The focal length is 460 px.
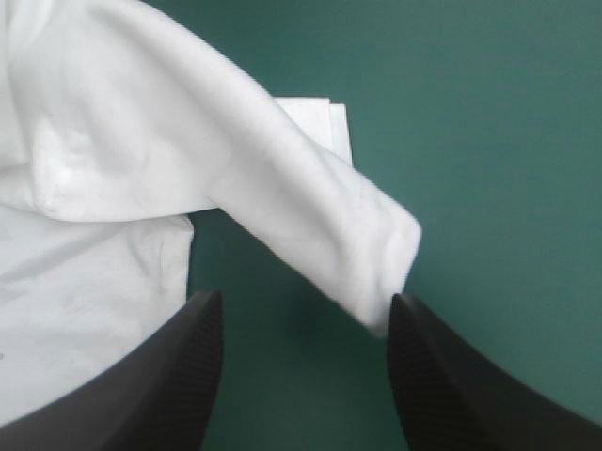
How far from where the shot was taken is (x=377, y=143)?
0.671ft

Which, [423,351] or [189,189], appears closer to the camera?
[423,351]

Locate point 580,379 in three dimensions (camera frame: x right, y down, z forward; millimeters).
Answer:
(108, 68, 181)

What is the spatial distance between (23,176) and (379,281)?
0.532ft

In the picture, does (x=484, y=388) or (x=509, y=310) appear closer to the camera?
(x=484, y=388)

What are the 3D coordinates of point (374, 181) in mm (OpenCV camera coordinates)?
(33, -9, 204)

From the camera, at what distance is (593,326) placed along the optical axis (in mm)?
183

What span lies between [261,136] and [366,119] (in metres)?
0.061

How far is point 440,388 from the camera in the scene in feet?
0.272

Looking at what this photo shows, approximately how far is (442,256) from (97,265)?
0.152 meters

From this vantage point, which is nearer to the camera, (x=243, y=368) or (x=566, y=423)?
(x=566, y=423)

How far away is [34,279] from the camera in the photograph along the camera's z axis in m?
0.213

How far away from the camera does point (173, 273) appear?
203mm

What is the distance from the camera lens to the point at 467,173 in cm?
19.7

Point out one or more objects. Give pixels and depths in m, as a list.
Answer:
- white fabric T-shirt [189, 140]: 0.187 m

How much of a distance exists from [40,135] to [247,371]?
0.133 m

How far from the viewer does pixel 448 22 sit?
205 mm

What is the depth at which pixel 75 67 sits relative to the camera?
0.188 metres
